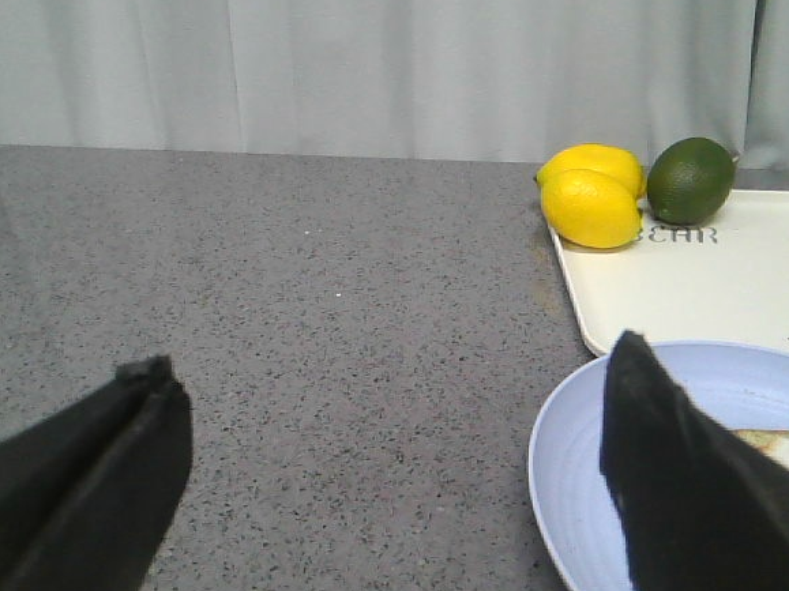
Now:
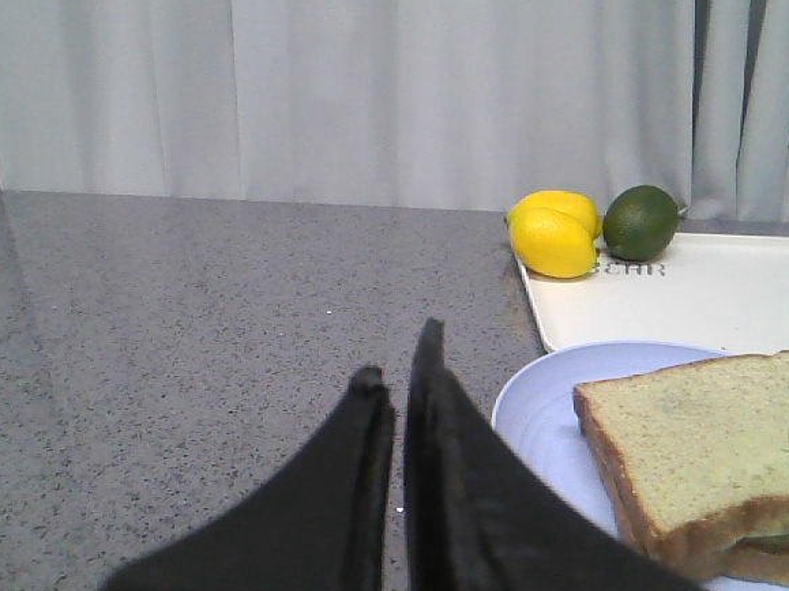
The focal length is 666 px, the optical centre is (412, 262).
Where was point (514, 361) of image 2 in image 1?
[549, 358]
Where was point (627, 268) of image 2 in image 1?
[674, 234]
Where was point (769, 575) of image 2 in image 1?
out of view
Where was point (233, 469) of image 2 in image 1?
[227, 507]
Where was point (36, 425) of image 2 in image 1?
hidden
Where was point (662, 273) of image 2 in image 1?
[715, 239]
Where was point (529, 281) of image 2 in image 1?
[563, 253]
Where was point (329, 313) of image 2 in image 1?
[338, 296]
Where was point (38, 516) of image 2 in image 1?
hidden
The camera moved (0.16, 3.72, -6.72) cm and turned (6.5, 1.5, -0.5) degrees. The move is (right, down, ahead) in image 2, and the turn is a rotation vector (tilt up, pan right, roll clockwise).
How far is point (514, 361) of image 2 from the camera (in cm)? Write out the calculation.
Same point in image 1: (549, 358)
Lens distortion: small
Without the rotation = (549, 358) rotated by (-6.5, -1.5, 0.5) degrees = (533, 437)
Disparity in y = 437 − 361 = 76 px
Pixels from centre = 437 − 262 = 175 px
Depth = (focal length × move down − pixels from centre × move ahead) ÷ disparity = (666 × 3.72 − 175 × (-6.72)) ÷ 76 = (2477.52 − (-1176)) ÷ 76 = 3653.52 ÷ 76 = 48.1 cm
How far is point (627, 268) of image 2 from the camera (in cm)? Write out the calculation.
Same point in image 1: (674, 234)
Lens distortion: small
Without the rotation = (674, 234) rotated by (-6.5, -1.5, 0.5) degrees = (654, 312)
Disparity in y = 312 − 268 = 44 px
Pixels from centre = 312 − 262 = 50 px
Depth = (focal length × move down − pixels from centre × move ahead) ÷ disparity = (666 × 3.72 − 50 × (-6.72)) ÷ 44 = (2477.52 − (-336)) ÷ 44 = 2813.52 ÷ 44 = 63.9 cm
